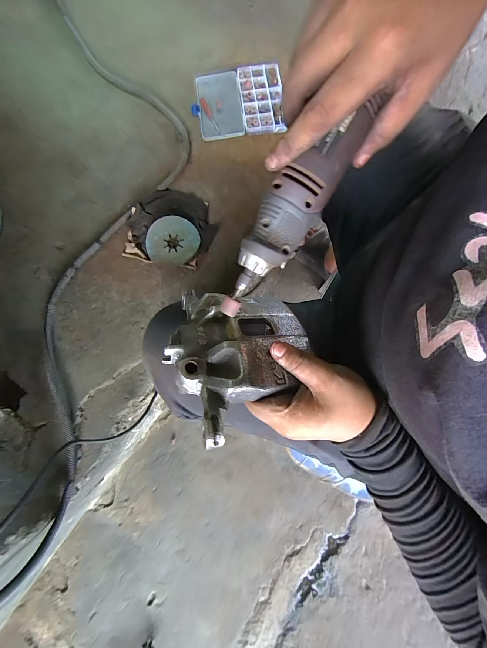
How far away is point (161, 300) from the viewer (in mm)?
548

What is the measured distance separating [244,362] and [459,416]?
0.443 ft

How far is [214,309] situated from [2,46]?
0.973 metres

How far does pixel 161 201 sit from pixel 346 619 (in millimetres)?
1044

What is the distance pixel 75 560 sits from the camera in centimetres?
63.9

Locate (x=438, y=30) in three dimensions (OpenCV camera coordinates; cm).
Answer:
(9.7, -14.6, 13.3)

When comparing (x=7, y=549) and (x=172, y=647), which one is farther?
(x=172, y=647)

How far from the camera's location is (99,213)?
58.5cm

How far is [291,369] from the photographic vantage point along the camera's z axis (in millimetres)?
217

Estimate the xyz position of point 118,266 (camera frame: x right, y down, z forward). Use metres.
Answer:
(-0.259, -0.119, 0.557)

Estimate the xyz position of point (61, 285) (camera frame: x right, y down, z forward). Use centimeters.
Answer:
(-36.2, -7.8, 53.5)

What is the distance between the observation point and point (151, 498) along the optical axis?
0.667m

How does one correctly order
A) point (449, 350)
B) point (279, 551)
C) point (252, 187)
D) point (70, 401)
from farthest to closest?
point (279, 551), point (252, 187), point (70, 401), point (449, 350)

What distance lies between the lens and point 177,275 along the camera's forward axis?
555mm

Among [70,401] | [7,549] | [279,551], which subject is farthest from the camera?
[279,551]

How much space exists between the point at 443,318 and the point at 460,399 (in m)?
0.043

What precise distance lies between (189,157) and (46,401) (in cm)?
58.7

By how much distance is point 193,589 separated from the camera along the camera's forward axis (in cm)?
63.6

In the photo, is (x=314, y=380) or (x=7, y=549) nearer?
(x=314, y=380)

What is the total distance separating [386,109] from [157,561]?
89.7 cm

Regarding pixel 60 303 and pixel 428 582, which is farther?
pixel 60 303

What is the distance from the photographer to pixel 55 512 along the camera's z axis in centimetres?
44.5

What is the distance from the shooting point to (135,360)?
51.7 centimetres
